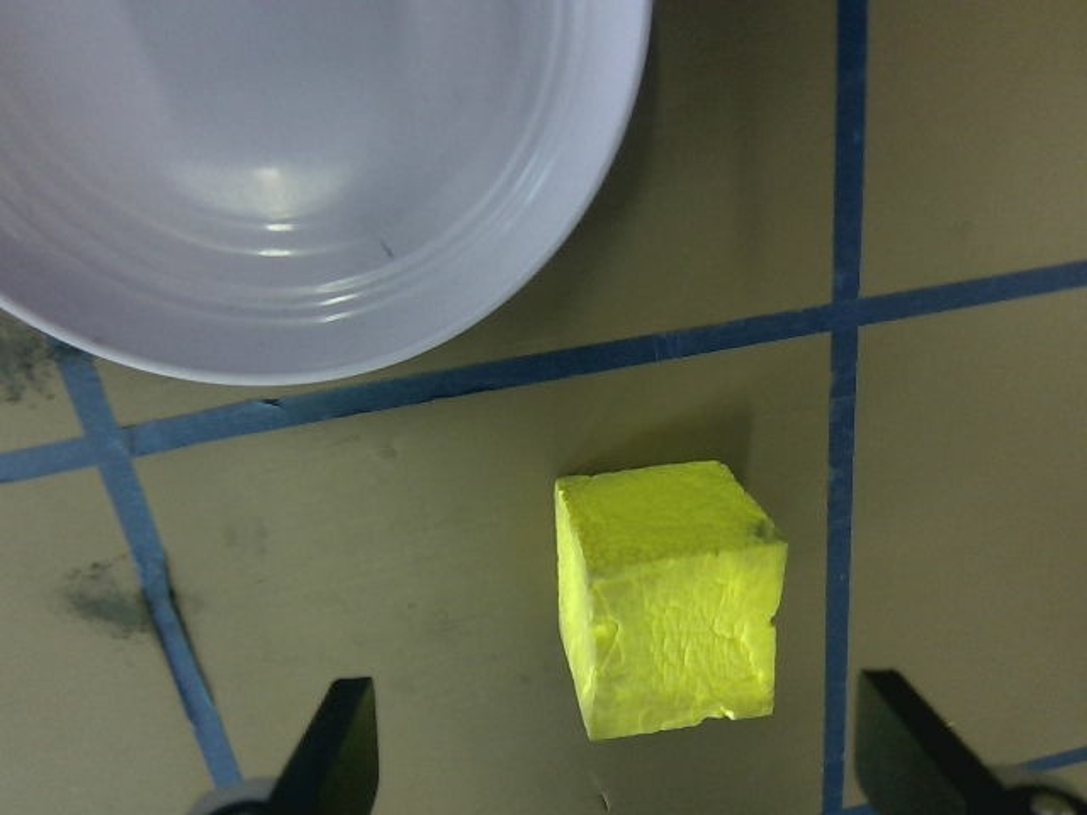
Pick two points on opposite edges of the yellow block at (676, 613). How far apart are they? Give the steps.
Actual span ≈ 8.3 cm
Endpoints: (658, 465), (690, 727)
Span in the image = √((690 − 658)² + (727 − 465)²) = 264 px
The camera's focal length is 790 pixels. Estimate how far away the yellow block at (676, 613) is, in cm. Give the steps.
Distance = focal length × actual span / span in the image = 790 × 8.3 / 264 = 24.8 cm
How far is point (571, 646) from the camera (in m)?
0.262
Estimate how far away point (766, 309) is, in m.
0.260
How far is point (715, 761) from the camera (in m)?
0.330
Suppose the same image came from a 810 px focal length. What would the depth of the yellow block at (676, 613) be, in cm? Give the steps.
Distance = focal length × actual span / span in the image = 810 × 8.3 / 264 = 25.5 cm
